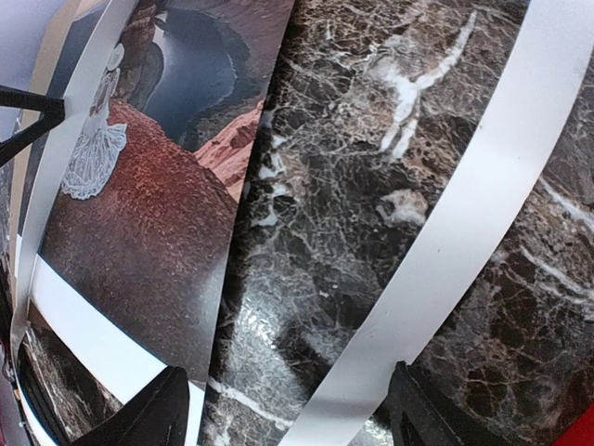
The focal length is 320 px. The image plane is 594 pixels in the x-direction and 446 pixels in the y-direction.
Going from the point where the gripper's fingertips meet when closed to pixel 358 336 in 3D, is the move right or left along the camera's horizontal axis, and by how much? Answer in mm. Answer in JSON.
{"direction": "right", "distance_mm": 24}

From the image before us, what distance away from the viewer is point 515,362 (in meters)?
0.078

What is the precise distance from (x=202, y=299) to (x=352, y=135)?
87 millimetres

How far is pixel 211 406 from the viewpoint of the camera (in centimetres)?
13.0

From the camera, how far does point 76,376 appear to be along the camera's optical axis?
0.193m

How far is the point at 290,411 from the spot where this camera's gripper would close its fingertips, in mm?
30

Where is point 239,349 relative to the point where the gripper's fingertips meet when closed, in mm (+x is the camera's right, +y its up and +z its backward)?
(-21, -1, -32)

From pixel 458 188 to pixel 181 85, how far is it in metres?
0.133

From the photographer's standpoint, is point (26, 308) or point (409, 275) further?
point (26, 308)

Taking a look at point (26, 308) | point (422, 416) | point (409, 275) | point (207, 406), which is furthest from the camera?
point (26, 308)

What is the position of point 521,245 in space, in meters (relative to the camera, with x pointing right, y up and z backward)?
(0.073, -0.007, -0.081)

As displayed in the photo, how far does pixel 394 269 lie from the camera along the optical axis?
0.100m

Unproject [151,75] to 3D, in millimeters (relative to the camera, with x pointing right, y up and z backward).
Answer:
(-78, 84, -157)

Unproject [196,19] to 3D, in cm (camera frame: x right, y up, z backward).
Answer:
(-5.1, 11.2, -14.5)

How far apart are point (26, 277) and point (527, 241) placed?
353 millimetres

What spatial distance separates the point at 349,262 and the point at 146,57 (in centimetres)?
16.7

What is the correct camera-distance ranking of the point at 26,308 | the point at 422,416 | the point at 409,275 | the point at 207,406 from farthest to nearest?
the point at 26,308 > the point at 207,406 > the point at 409,275 > the point at 422,416

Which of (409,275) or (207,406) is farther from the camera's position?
(207,406)

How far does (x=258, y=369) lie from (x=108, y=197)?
0.421 feet

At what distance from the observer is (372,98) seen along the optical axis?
0.106 meters

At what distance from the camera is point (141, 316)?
0.145 meters

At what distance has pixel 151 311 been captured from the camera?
14.1 cm

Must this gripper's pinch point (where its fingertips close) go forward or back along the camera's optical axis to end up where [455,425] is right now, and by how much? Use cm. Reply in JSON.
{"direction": "back", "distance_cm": 3.7}

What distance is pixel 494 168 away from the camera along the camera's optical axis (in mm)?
86

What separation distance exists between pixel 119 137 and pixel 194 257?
0.098 metres

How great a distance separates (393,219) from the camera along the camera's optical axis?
0.101 m

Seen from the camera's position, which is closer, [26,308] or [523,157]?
[523,157]
